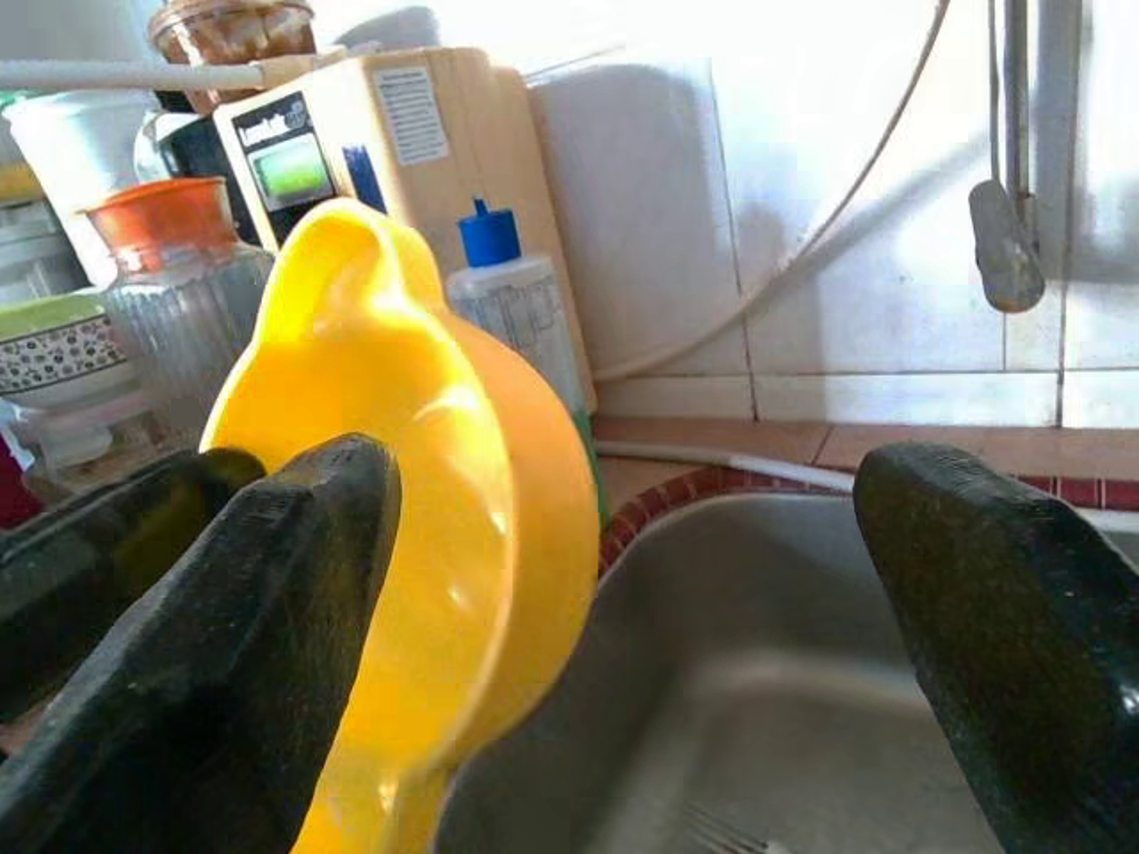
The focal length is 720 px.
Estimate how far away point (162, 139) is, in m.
0.510
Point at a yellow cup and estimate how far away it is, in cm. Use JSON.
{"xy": [358, 351], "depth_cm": 20.1}
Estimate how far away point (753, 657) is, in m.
0.493
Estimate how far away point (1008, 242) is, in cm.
35.8
